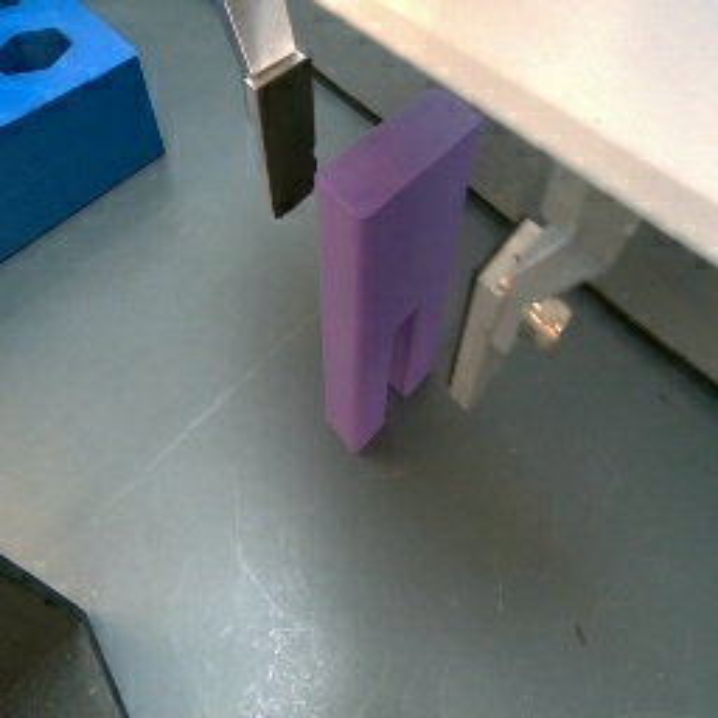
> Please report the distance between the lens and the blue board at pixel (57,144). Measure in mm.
240 millimetres
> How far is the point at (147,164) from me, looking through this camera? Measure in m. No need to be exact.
0.28 metres
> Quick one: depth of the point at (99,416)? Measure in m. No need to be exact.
0.20 metres
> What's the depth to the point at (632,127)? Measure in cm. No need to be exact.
6 centimetres
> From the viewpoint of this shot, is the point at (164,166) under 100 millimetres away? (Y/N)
N
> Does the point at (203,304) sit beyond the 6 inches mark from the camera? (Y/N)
Y
